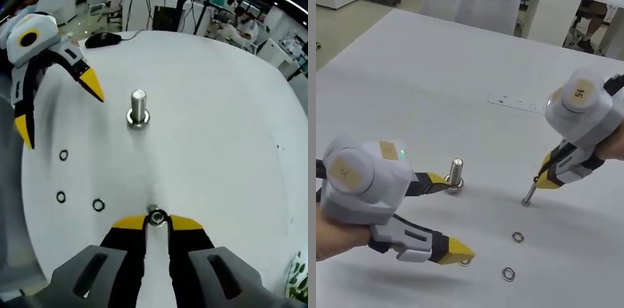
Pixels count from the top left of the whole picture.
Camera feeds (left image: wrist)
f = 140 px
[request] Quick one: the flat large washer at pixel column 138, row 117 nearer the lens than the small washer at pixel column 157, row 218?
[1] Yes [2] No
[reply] 2
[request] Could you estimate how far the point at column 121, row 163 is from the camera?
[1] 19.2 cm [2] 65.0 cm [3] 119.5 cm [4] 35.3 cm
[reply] 1
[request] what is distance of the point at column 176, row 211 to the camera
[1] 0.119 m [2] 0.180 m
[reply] 2
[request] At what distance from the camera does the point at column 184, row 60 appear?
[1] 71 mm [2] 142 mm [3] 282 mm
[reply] 3
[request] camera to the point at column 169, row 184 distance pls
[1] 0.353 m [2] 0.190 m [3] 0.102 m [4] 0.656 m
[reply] 2
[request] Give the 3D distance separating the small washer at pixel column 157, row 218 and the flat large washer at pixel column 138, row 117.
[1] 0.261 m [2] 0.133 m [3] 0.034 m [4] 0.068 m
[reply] 2
